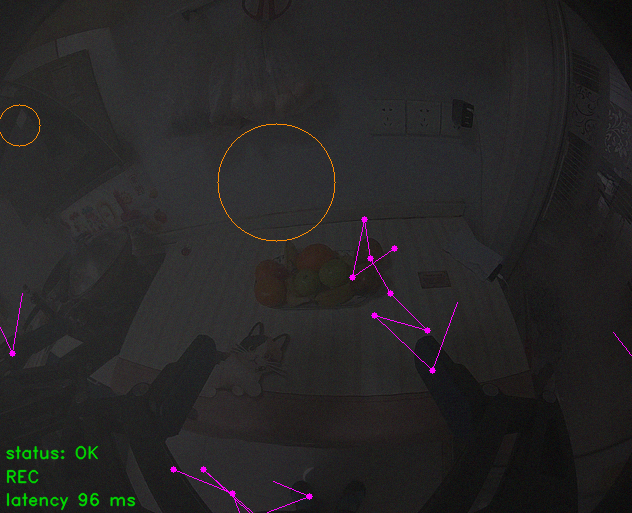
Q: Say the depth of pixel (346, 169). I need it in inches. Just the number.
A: 22.6
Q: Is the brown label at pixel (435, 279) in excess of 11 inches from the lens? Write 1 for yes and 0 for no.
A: 1
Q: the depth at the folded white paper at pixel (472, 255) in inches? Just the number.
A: 19.6
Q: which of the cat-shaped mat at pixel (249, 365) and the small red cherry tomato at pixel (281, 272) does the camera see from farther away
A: small red cherry tomato
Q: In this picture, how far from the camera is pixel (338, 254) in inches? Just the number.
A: 22.0
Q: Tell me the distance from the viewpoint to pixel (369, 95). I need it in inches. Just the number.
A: 16.6
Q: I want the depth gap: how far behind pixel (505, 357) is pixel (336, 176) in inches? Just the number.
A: 10.0
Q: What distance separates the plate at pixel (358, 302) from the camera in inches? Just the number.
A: 18.5
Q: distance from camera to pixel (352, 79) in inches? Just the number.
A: 15.6
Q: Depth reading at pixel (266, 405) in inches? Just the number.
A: 14.7
